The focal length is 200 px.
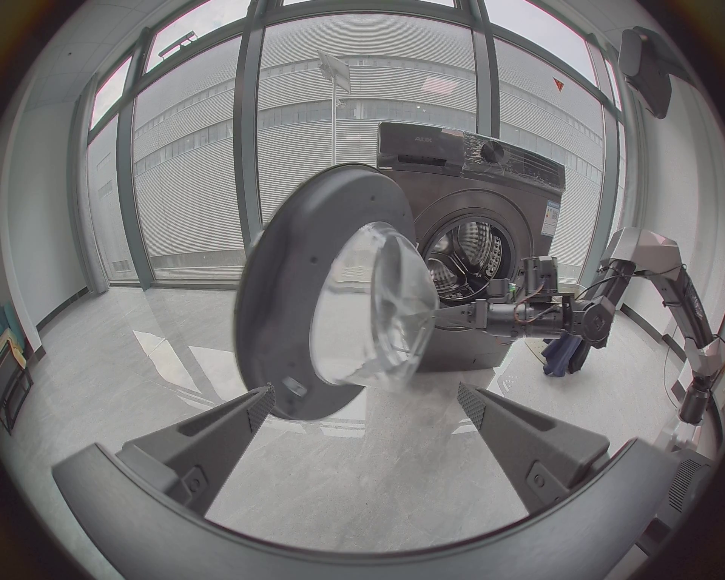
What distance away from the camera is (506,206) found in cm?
44.3

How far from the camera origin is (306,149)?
1.017 m

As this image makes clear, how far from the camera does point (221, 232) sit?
123.7 cm

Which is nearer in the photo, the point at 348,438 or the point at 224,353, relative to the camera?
the point at 348,438

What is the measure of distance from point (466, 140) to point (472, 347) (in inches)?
26.66

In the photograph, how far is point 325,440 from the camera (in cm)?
50.9

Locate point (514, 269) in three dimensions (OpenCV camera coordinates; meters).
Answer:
(0.488, -0.066, 0.528)

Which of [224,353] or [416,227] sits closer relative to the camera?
[416,227]

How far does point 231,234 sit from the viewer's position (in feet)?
4.078

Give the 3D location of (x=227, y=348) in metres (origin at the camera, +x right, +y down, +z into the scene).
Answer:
(-0.663, 0.293, 0.835)

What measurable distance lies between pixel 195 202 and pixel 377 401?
1751 mm

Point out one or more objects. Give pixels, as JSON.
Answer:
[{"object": "door", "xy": [303, 286]}]

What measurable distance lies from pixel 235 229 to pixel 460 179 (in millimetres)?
1414

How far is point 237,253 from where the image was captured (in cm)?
130.9

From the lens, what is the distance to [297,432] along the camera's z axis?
524 mm

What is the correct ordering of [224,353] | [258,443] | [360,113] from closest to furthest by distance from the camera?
1. [258,443]
2. [224,353]
3. [360,113]

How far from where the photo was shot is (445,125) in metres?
0.902

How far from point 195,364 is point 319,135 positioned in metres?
1.402
